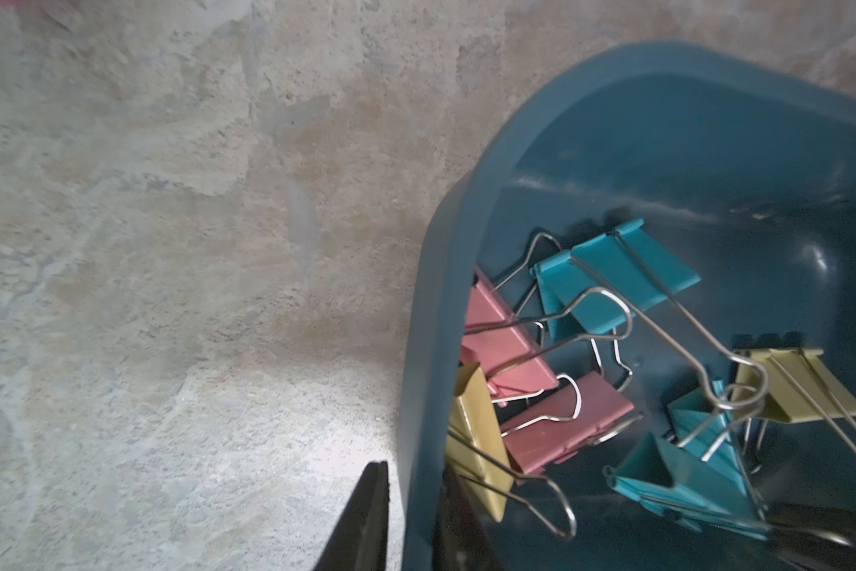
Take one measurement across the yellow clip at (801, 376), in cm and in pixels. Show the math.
Real size ~ 3.4 cm
Opposite edges: (799, 348), (805, 422)
Size in pixels = sqrt((805 - 799)**2 + (422 - 348)**2) = 74 px
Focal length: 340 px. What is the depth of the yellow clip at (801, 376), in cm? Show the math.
Depth = focal length * real size / size in pixels = 340 * 3.4 / 74 = 15.6 cm
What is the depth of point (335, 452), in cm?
12.8
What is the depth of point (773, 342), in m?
0.165
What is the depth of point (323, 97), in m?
0.111
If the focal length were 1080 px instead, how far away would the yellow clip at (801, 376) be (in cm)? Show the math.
Depth = focal length * real size / size in pixels = 1080 * 3.4 / 74 = 49.6 cm
